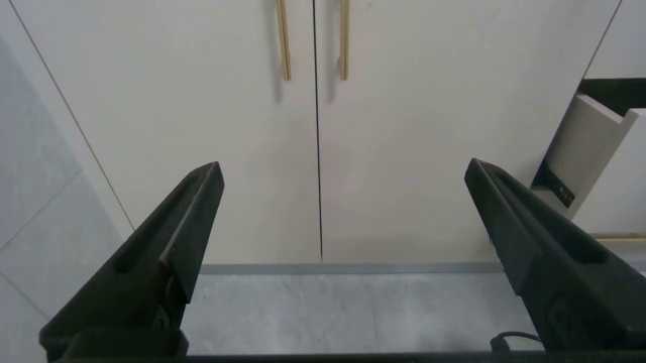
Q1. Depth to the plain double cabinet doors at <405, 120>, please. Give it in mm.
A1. 529 millimetres

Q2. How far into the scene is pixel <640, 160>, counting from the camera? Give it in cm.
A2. 43.9 centimetres

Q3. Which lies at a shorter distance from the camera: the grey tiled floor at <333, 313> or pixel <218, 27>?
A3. pixel <218, 27>

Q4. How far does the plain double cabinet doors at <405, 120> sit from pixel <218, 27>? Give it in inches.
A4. 12.1 inches

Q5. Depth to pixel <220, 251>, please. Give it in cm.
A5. 72.7 centimetres

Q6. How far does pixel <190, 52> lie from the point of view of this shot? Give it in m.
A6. 0.459 metres

